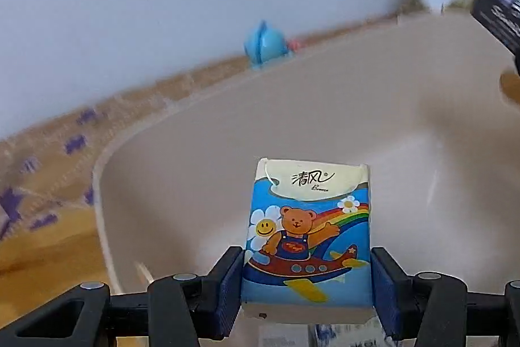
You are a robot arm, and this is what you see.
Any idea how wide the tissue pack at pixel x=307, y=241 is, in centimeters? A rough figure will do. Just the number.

4

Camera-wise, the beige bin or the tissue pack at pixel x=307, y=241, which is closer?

tissue pack

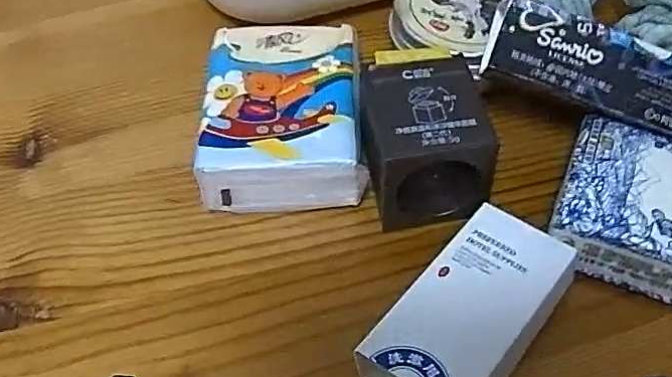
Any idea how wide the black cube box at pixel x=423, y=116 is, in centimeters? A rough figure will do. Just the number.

4

